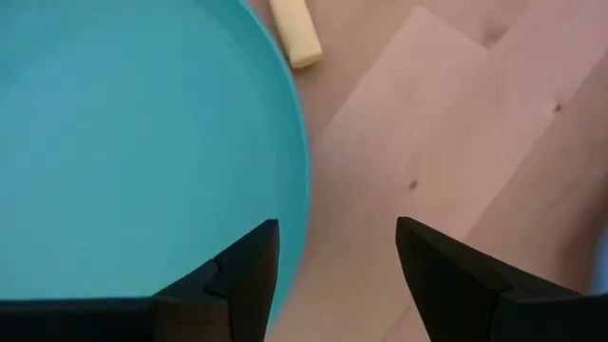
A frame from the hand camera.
Ignoring sideways offset, the blue bowl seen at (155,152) is ahead of the fingertips along the gripper's pointing direction by 7 cm.
In this image, the blue bowl sits on the gripper's left.
The gripper-frame vertical offset from the gripper line to the blue bowl comes out to 1 cm up.
